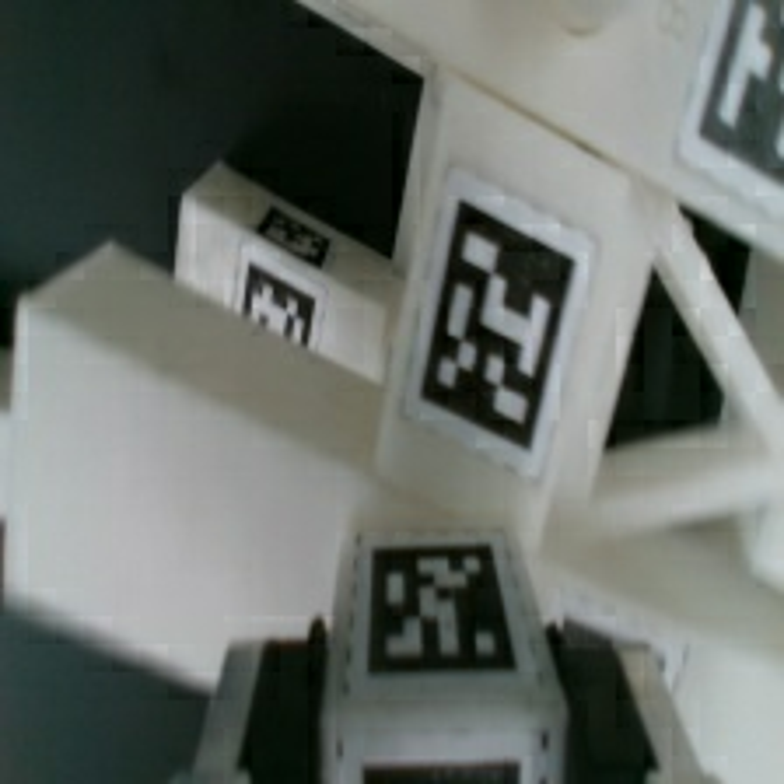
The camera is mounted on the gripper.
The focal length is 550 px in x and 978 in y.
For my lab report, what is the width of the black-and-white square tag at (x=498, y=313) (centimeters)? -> 2.5 cm.
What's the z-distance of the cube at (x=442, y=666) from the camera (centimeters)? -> 6.8 cm.
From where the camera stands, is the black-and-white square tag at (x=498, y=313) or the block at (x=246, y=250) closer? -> The black-and-white square tag.
